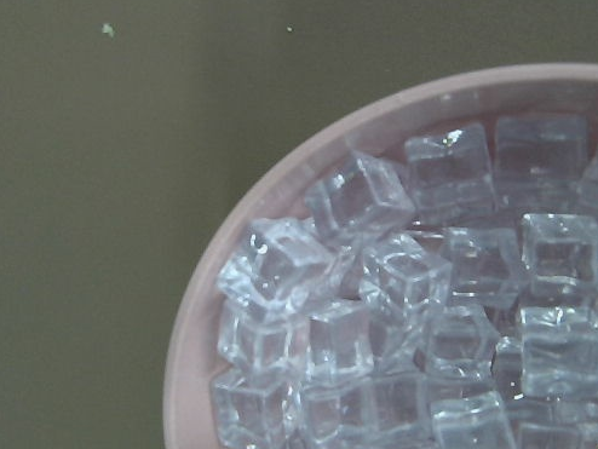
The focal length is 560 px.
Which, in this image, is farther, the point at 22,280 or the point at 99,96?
the point at 22,280

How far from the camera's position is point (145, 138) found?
260 millimetres

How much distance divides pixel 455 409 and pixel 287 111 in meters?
0.136

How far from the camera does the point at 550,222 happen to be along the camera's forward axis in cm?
17.2

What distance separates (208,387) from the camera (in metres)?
0.181

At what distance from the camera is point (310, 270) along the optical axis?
169mm

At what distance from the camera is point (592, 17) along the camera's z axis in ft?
0.681

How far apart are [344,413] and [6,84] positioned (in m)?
0.221

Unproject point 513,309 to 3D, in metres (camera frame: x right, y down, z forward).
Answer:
(0.072, 0.028, 0.187)

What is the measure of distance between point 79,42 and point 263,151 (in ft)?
0.331

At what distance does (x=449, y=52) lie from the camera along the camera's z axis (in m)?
0.222

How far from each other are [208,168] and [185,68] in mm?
45

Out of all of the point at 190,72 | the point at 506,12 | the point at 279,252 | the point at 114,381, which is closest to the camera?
the point at 279,252

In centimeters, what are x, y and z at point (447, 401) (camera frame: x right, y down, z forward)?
(5.1, 6.1, 19.4)

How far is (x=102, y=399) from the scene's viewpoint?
292 millimetres

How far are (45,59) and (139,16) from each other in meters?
0.053

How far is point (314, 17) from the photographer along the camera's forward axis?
0.762 feet

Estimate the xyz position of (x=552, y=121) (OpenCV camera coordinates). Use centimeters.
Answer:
(7.0, -2.8, 15.3)

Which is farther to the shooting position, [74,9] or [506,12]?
[74,9]

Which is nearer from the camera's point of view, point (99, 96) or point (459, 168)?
point (459, 168)

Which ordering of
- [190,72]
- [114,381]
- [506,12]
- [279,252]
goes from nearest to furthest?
[279,252] < [506,12] < [190,72] < [114,381]

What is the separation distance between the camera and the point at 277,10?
0.235 meters

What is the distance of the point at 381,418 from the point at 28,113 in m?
0.215
